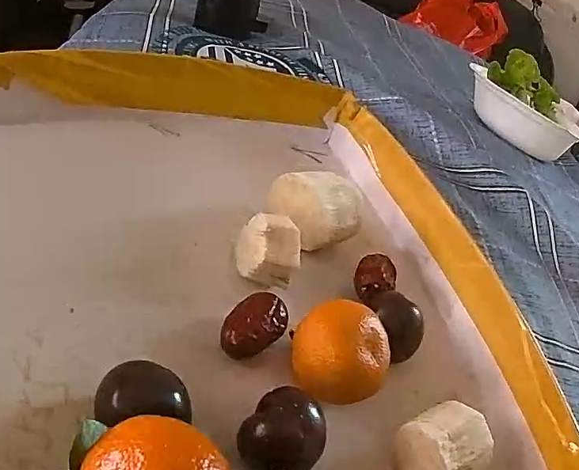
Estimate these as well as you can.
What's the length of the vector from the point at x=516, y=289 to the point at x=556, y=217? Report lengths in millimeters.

168 mm.

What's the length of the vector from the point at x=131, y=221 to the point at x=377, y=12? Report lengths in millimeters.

663 mm.

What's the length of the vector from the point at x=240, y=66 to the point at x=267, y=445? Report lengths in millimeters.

220 mm.

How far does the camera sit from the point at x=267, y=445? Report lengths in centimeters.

13.3 cm.

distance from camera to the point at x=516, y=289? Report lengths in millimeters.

299 mm.

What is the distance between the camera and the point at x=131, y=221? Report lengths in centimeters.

20.5 cm.

